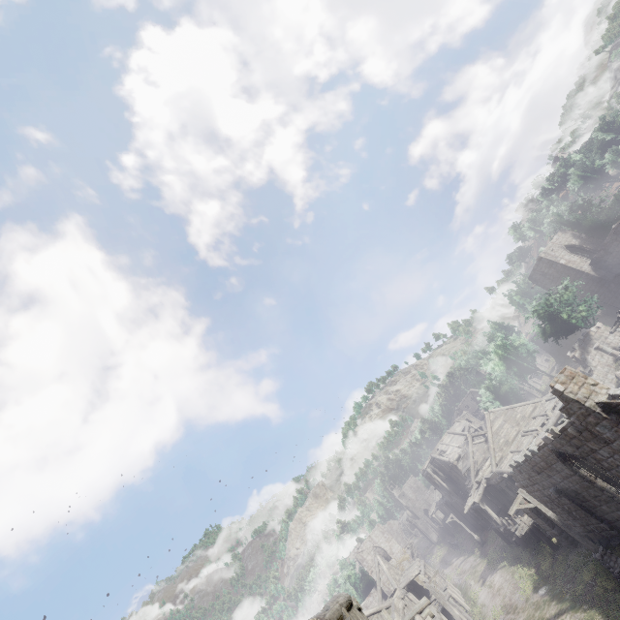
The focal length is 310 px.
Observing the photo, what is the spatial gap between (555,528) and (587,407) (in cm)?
1469

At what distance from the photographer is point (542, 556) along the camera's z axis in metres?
22.8

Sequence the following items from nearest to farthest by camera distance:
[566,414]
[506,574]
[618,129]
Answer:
[566,414], [506,574], [618,129]

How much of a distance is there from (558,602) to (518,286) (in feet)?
246

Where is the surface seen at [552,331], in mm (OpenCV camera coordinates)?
(24341, 2186, 31094)

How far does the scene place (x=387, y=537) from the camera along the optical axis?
1921 inches

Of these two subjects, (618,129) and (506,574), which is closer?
(506,574)

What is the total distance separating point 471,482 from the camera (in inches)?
1439

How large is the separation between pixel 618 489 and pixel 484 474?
1877 centimetres

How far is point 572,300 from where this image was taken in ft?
99.1

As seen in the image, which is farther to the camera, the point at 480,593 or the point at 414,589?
the point at 414,589

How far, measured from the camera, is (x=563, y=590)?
695 inches

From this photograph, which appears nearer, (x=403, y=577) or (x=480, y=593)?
(x=480, y=593)

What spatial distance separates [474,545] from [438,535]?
26.1 metres

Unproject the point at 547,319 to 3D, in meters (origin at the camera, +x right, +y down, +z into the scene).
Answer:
(24.06, 0.93, 31.36)

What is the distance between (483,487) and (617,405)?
24.5 m

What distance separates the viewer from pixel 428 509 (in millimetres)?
69625

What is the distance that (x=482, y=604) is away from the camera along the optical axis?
27.7 m

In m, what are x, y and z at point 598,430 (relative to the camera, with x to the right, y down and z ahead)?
(11.33, 4.74, 12.19)

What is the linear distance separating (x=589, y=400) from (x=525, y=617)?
17.8m

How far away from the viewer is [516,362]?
40.3 m

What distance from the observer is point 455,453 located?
1726 inches

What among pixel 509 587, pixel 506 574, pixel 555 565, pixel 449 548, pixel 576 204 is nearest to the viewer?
pixel 555 565
